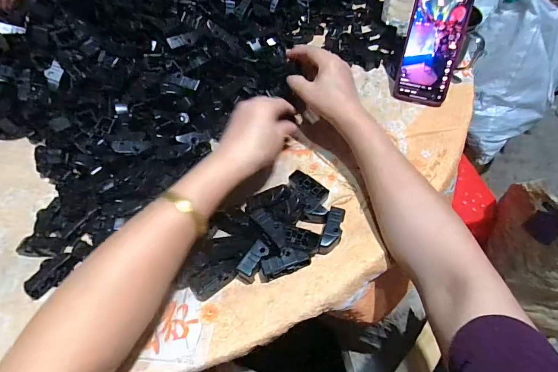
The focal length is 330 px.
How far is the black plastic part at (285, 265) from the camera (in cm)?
33.7
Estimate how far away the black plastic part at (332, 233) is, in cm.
36.0
